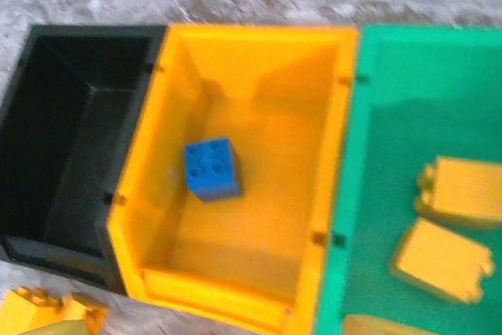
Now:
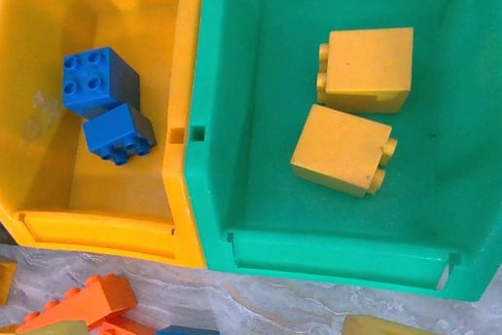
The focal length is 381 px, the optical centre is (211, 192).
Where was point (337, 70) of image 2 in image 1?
[443, 193]
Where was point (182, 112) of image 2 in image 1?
[324, 219]
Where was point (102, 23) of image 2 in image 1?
[217, 106]
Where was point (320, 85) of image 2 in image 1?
[426, 201]
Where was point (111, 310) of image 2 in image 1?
out of view
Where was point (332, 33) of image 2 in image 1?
[439, 158]
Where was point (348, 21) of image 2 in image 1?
[445, 144]
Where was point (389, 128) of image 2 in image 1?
[488, 250]
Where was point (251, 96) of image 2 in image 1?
hidden
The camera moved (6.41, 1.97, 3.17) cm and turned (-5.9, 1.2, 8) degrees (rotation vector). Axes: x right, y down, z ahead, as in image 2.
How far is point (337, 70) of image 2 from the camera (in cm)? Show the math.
Same point in image 1: (443, 193)
Lens distortion: small
With the camera's turn undone = (443, 193) rotated by (5.9, -1.2, -8) degrees = (429, 122)
Parallax in x = 429 − 337 = 92 px
Pixels from centre = 429 − 211 = 218 px
Depth = (focal length × move right − pixels from centre × move ahead) / parallax = (381 × 6.41 − 218 × 3.17) / 92 = (2442.21 − 691.06) / 92 = 1751.15 / 92 = 19.0 cm
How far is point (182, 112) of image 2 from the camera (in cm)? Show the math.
Same point in image 1: (324, 219)
Lens distortion: small
With the camera's turn undone = (324, 219) rotated by (5.9, -1.2, -8) degrees = (315, 164)
Parallax in x = 315 − 182 = 133 px
Pixels from centre = 315 − 211 = 104 px
Depth = (focal length × move right − pixels from centre × move ahead) / parallax = (381 × 6.41 − 104 × 3.17) / 133 = (2442.21 − 329.68) / 133 = 2112.53 / 133 = 15.9 cm
